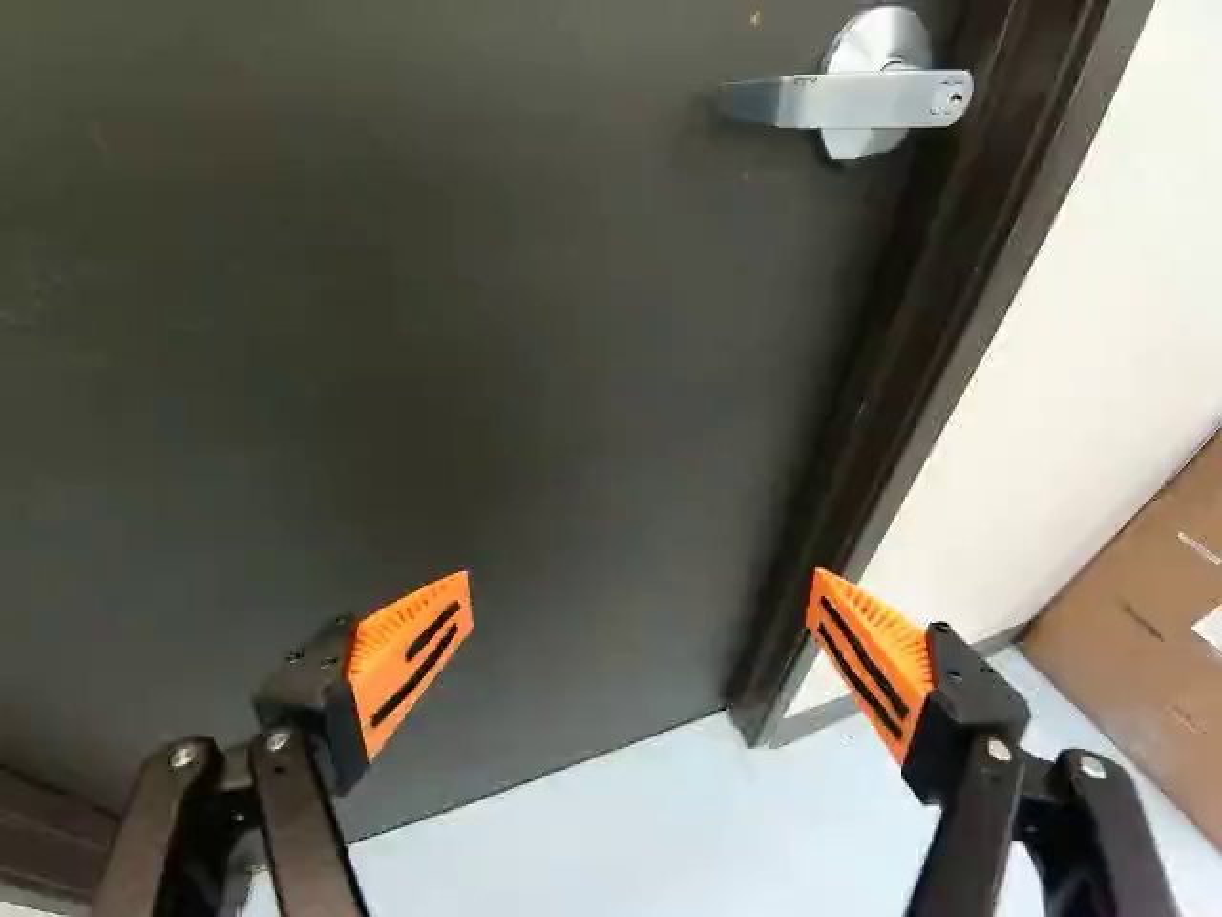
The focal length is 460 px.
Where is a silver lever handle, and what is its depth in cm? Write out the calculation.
Position in the image: (898, 96)
Endpoints: (720, 101), (970, 97)
Span in the image = √((970 - 720)² + (101 - 97)²) = 250 px
Physical span ≈ 13.9 cm
Depth = focal length × physical span / span in the image = 460 × 13.9 / 250 = 25.6 cm
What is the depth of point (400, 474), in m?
0.364
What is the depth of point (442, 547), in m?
0.419
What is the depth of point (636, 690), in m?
0.702
